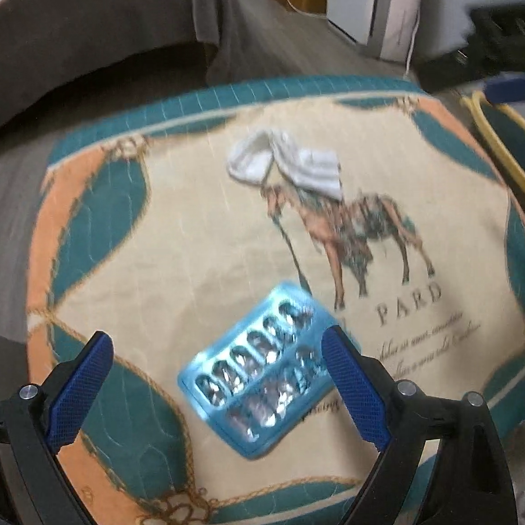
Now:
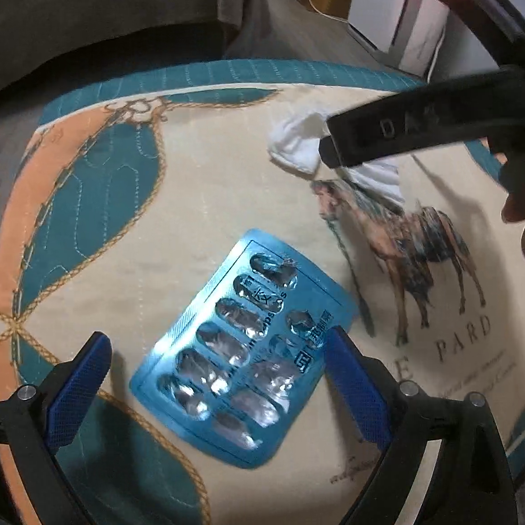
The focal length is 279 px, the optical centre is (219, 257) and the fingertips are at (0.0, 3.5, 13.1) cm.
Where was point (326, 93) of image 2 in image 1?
[279, 109]
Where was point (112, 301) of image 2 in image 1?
[118, 292]
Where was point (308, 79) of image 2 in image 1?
[263, 99]
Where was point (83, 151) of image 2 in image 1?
[88, 185]
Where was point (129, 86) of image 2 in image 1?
[118, 126]
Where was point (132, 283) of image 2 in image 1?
[132, 278]
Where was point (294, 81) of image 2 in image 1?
[251, 104]
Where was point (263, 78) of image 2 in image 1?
[224, 105]
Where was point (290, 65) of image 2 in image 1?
[248, 88]
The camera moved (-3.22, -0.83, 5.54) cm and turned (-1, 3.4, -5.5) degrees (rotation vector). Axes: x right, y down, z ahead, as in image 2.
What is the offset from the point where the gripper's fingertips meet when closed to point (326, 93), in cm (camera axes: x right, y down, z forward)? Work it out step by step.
In image 1: (279, 109)
Lens distortion: too large to triangulate
Depth by eye ≈ 20.2 cm
Right of the camera ≈ 9.5 cm
Down from the camera ≈ -14.5 cm
Offset = (right, down, depth) − fingertips = (9.5, -14.5, 20.2) − (0.0, 3.5, 13.1) = (9.5, -18.0, 7.1) cm
Between the fingers? no
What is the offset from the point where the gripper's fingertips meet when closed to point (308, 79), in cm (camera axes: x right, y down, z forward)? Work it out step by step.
In image 1: (263, 99)
Lens distortion: too large to triangulate
Depth by eye ≈ 20.6 cm
Right of the camera ≈ 8.1 cm
Down from the camera ≈ -16.1 cm
Offset = (right, down, depth) − fingertips = (8.1, -16.1, 20.6) − (0.0, 3.5, 13.1) = (8.1, -19.6, 7.5) cm
Between the fingers? no
